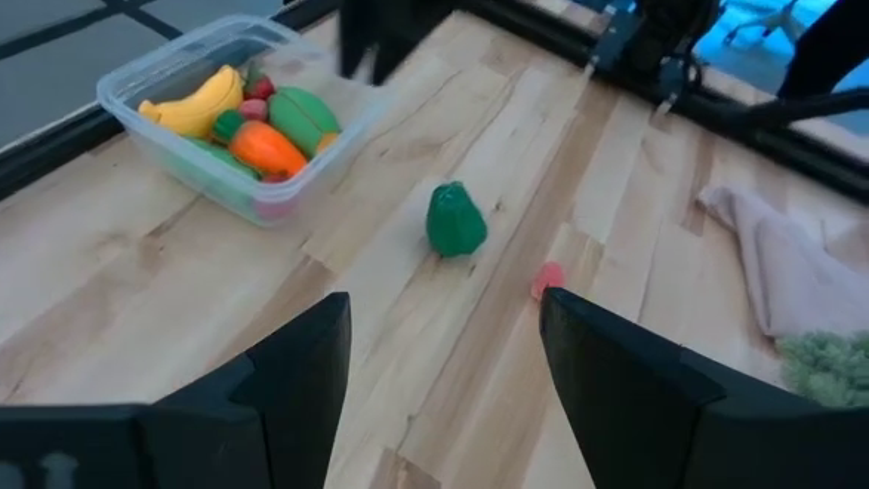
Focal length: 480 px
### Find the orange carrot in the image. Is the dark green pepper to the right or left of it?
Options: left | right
right

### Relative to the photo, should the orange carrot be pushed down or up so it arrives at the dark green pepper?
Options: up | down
down

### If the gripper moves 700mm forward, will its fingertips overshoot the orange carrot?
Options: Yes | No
Yes

